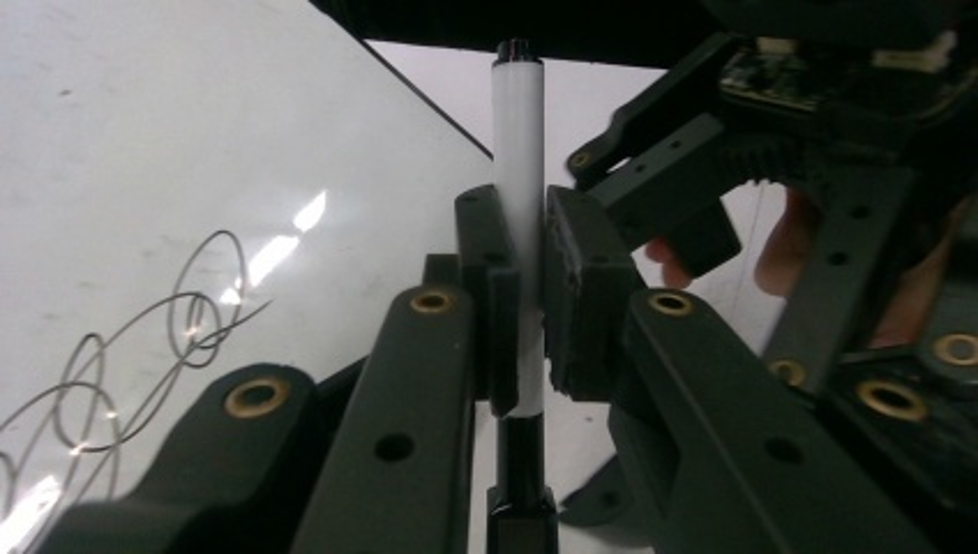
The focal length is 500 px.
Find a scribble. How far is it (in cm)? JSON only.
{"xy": [192, 308], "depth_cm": 17.1}
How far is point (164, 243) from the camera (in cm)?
17.3
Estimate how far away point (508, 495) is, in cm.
10.3
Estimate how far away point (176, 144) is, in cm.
18.6
